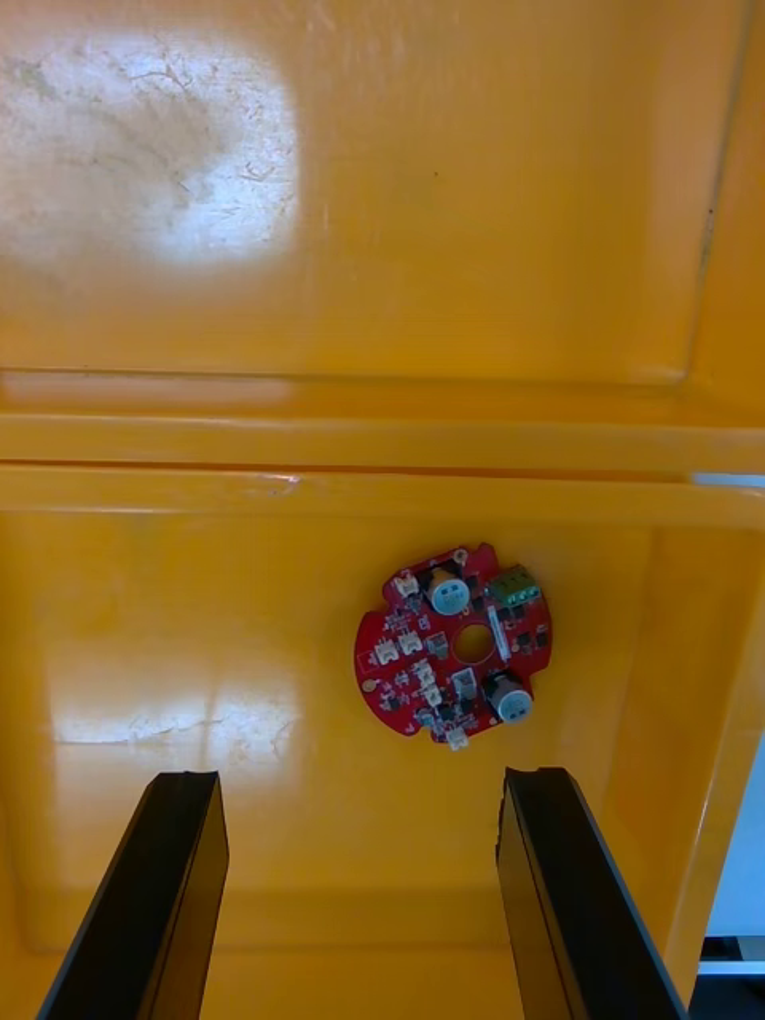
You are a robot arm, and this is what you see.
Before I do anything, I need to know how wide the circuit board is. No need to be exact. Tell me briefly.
Somewhere near 89 mm.
